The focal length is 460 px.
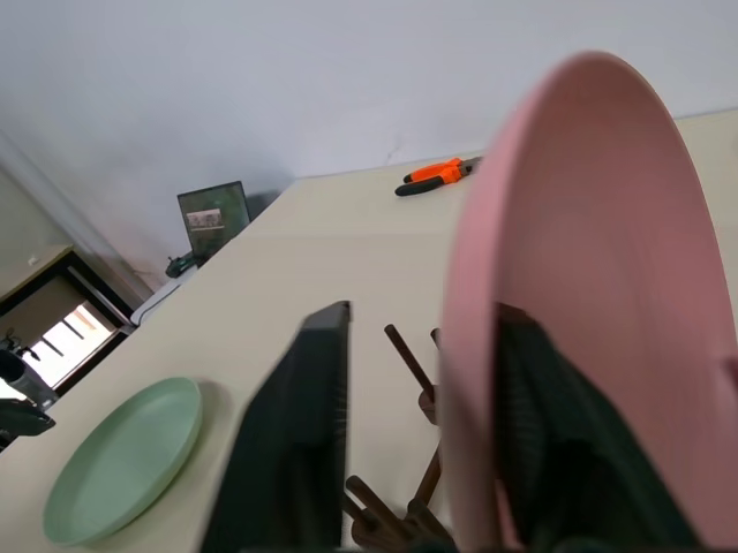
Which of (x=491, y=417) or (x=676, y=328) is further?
(x=676, y=328)

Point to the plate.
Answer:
(577, 312)

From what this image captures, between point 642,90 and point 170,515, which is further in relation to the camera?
point 170,515

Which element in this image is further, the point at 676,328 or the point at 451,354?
the point at 676,328

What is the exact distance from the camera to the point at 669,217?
0.179 metres

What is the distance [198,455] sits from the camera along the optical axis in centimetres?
44.3

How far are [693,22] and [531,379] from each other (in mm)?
539

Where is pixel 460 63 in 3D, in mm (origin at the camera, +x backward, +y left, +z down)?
(-591, -127, -279)

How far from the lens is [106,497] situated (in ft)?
1.512

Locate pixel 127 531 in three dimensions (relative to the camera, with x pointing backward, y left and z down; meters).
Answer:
(-0.413, 0.216, 0.233)

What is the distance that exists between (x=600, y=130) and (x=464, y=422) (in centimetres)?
12.3

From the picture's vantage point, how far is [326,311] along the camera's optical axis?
0.087m

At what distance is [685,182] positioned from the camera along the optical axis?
17.5 cm

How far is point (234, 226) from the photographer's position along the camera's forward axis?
1.043 m

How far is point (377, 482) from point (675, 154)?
0.267 meters

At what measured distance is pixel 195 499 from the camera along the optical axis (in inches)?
15.94

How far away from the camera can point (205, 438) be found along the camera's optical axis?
458 mm
